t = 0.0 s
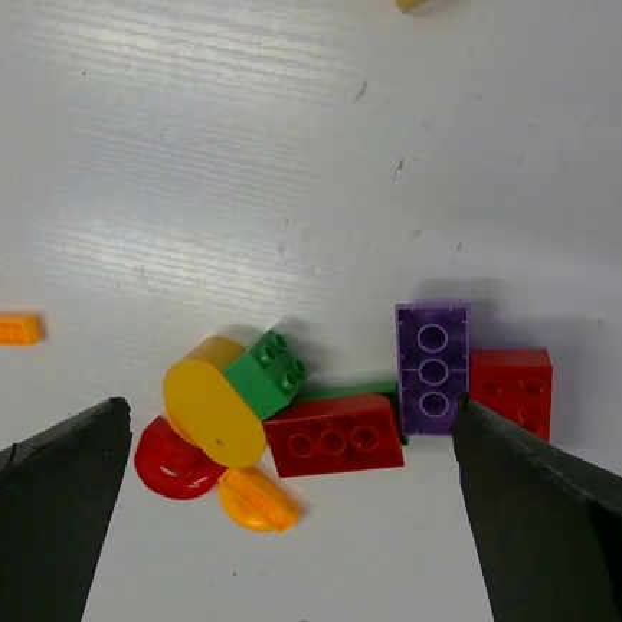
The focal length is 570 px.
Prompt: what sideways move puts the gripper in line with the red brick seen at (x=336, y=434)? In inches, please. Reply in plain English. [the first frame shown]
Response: Taken left-right from the claw, the red brick seen at (x=336, y=434) is located 0.7 in to the right.

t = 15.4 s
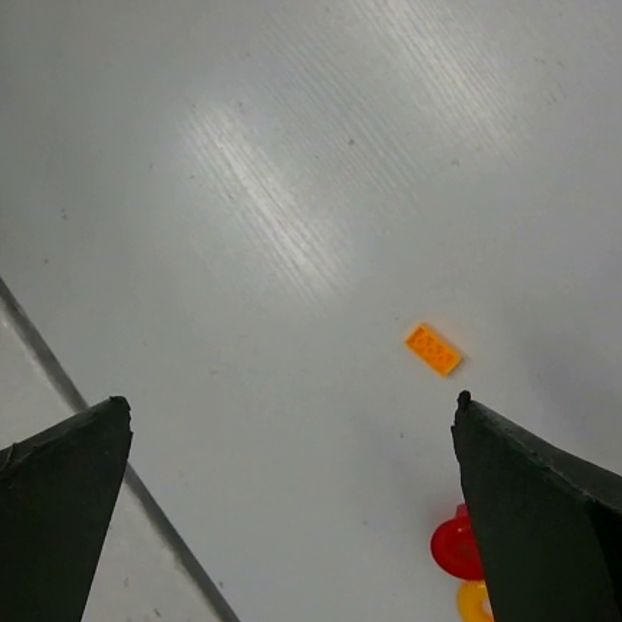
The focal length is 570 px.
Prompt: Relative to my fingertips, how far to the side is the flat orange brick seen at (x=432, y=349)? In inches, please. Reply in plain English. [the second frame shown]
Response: The side offset from the fingertips to the flat orange brick seen at (x=432, y=349) works out to 3.1 in to the right.

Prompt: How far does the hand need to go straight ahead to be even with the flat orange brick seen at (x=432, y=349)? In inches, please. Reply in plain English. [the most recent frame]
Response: Moving straight along its axis, the tool tip reaches the level of the flat orange brick seen at (x=432, y=349) after 5.2 in.

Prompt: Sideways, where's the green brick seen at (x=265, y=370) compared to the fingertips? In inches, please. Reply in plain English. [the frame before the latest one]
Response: With respect to the gripper tips, the lateral displacement of the green brick seen at (x=265, y=370) is 0.6 in to the left.

